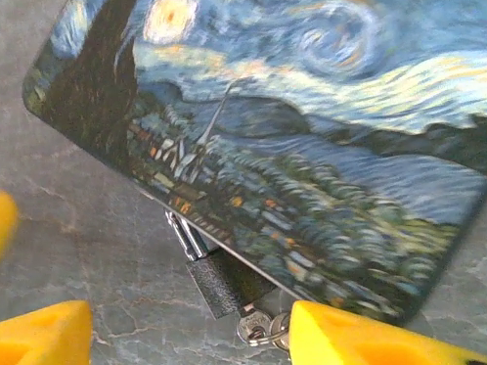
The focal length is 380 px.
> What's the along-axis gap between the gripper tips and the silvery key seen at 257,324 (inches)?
2.4 in
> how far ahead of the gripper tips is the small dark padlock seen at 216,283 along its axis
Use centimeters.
6.9 cm
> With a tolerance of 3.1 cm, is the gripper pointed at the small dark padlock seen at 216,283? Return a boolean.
false
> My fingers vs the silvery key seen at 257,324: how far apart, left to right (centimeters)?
3.1 cm to the right
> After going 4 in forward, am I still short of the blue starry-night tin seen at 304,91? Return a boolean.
false
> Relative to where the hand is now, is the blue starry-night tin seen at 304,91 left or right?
right
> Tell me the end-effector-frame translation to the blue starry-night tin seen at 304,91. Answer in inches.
1.3 in to the right, 1.8 in up, 1.7 in forward
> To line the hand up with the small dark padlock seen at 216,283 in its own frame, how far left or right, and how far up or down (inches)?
0.5 in to the right, 2.0 in down
